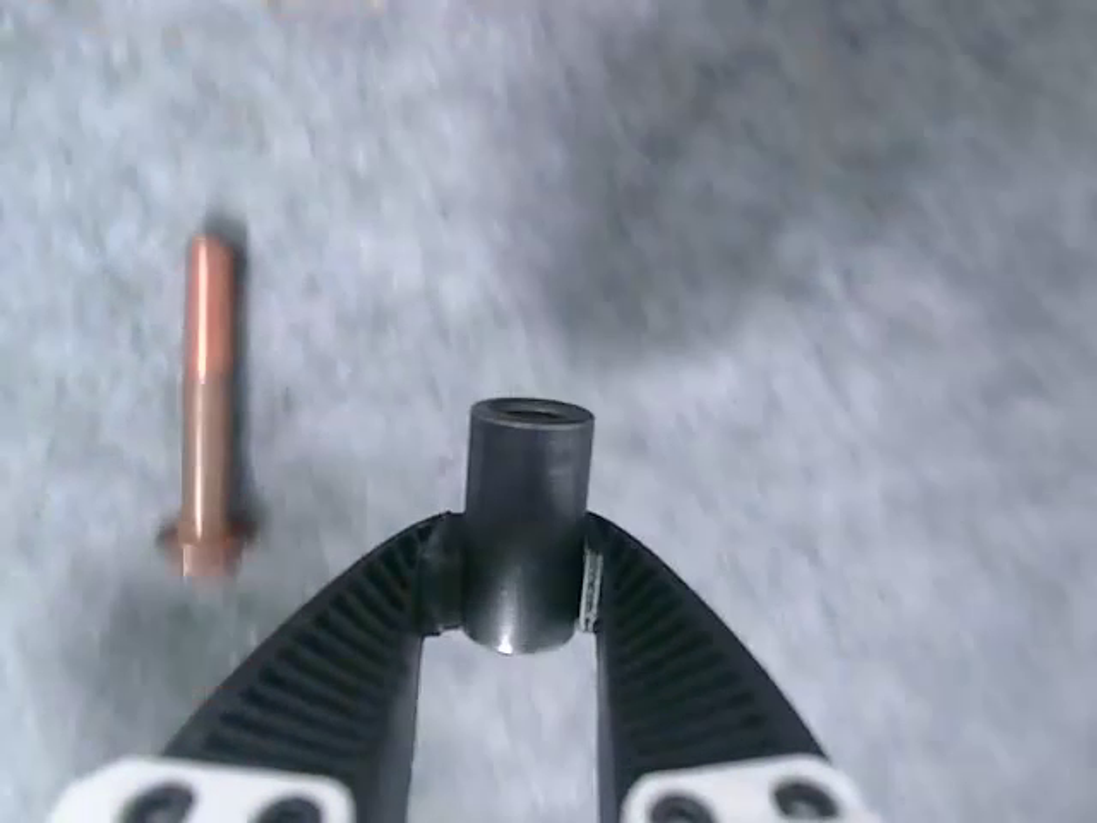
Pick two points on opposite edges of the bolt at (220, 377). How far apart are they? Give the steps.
True size ≈ 6.7 cm
Opposite edges: (200, 575), (233, 259)
Size in the image = √((233 - 200)² + (575 - 259)²) = 318 px
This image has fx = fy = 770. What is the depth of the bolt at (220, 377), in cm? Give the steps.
Distance from the camera = focal length · true size / size in the image = 770 · 6.7 / 318 = 16.2 cm
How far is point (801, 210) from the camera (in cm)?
14.6
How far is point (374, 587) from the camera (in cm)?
10.8
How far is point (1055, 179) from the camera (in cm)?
14.2
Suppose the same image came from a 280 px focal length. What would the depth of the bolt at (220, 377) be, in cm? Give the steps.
Distance from the camera = focal length · true size / size in the image = 280 · 6.7 / 318 = 5.9 cm
